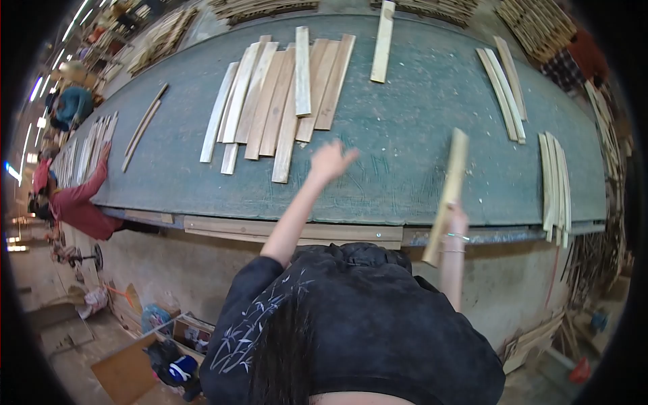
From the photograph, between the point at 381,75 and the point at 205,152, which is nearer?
the point at 381,75

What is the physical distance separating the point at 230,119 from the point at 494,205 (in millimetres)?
912

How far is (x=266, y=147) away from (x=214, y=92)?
379 mm

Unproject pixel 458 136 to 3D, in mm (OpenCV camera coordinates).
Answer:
(408, -205, 508)

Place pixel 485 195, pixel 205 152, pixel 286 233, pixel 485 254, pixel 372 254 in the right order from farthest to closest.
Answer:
1. pixel 485 254
2. pixel 205 152
3. pixel 485 195
4. pixel 372 254
5. pixel 286 233

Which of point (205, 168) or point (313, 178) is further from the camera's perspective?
point (205, 168)

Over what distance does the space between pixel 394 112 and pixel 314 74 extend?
0.283 metres

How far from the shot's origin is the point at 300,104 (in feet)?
1.816

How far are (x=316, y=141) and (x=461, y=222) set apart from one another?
17.23 inches

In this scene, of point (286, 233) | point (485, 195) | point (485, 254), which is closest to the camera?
point (286, 233)

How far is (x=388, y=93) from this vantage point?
0.567m

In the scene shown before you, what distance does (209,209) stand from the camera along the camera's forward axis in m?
0.572

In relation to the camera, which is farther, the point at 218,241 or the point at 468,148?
the point at 218,241

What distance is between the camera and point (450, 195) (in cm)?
43.8

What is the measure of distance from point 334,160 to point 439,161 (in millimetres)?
356

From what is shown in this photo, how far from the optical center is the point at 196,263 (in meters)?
1.401

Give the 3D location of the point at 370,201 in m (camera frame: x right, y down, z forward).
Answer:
(0.123, -0.007, 0.546)

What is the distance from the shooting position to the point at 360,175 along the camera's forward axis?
56.7cm

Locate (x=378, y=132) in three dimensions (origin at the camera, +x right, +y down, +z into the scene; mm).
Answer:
(160, -210, 565)

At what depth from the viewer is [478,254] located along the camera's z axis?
1.181 metres

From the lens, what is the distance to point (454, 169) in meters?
0.469

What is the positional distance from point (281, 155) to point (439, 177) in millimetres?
465

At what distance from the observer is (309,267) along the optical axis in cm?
26.0
